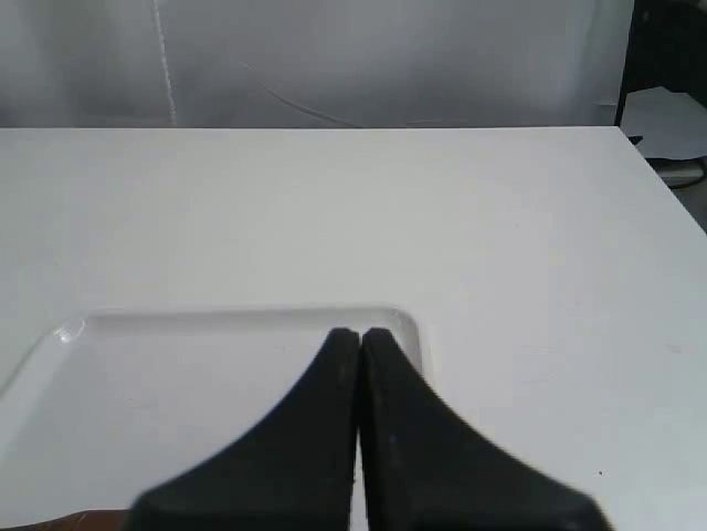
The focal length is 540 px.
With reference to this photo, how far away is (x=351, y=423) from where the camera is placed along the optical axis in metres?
0.081

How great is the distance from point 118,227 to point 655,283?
47.1 cm

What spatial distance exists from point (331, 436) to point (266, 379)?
29.8 centimetres

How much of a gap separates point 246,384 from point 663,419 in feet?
0.838

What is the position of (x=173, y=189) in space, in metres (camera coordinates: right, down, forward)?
(-0.190, -0.057, 0.582)

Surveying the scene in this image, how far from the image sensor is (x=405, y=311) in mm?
406

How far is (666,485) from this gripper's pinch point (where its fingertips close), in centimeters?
25.7

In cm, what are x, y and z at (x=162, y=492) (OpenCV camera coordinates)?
(-1.9, 2.5, 5.6)

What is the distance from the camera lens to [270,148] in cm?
66.6

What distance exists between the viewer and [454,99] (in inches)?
29.99

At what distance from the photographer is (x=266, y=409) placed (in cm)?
33.9

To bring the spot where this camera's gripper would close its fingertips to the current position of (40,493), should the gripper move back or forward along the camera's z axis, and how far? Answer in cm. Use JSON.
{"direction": "forward", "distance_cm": 17.6}

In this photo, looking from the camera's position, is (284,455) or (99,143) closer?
(284,455)

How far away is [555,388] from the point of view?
0.347 m

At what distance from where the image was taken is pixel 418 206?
1.773 feet

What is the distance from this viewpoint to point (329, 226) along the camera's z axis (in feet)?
1.684

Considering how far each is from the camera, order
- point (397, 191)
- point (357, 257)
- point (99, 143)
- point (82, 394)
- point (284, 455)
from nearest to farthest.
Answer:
point (284, 455), point (82, 394), point (357, 257), point (397, 191), point (99, 143)

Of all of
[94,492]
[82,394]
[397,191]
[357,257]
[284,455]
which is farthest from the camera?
[397,191]

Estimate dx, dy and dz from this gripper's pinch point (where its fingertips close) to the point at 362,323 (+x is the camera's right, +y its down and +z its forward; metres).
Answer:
(0.006, 0.026, 0.281)

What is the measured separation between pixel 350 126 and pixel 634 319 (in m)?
0.509

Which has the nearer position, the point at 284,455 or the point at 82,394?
the point at 284,455

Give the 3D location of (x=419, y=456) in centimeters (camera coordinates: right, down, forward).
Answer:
(0.8, 2.6, 6.7)

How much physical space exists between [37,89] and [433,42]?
56.6 cm

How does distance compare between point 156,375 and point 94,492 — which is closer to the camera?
point 94,492

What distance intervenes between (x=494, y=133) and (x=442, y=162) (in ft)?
0.359

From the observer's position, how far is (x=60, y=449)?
0.319m

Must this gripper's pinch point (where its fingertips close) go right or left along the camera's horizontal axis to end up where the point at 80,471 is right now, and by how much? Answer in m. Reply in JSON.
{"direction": "left", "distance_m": 0.154}
